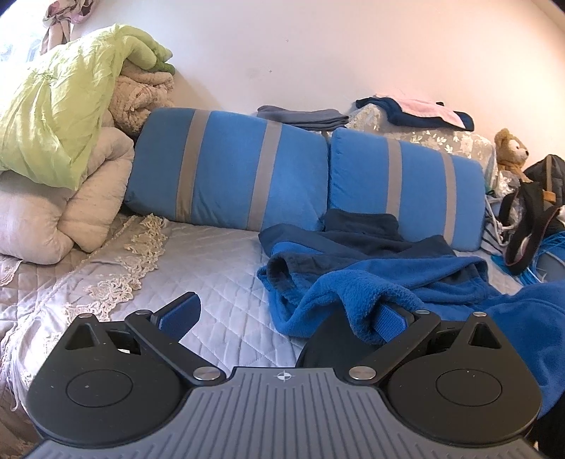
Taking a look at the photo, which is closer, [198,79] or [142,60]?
[142,60]

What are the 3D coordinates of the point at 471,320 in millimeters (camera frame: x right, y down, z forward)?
(71, 32, 76)

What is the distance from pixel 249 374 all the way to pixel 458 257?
532 millimetres

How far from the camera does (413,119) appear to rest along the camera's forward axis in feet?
2.237

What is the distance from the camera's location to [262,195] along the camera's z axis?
24.78 inches

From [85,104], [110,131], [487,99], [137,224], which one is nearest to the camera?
[85,104]

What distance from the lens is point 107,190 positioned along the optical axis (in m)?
0.465

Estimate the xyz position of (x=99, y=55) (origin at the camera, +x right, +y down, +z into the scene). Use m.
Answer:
(-0.361, -0.350, 0.321)

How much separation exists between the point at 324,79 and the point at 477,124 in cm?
69.2

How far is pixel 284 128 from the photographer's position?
0.653m

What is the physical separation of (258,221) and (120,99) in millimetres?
495

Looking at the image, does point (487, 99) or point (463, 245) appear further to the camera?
point (487, 99)

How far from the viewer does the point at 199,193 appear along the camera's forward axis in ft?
1.991

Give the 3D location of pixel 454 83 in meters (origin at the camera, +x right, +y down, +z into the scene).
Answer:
(0.715, -0.631, 0.774)

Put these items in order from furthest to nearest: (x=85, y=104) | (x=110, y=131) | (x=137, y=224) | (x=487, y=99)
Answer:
(x=487, y=99)
(x=137, y=224)
(x=110, y=131)
(x=85, y=104)

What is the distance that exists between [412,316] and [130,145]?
0.678 meters

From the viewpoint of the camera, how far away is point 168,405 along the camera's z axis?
4.5 centimetres

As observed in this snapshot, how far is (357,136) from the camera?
2.177 ft

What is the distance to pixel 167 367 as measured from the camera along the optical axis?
0.059 m

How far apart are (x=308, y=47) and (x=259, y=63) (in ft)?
0.643

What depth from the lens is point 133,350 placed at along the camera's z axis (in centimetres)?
8.0

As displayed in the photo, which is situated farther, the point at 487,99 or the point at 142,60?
the point at 487,99

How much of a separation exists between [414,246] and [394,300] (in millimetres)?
545
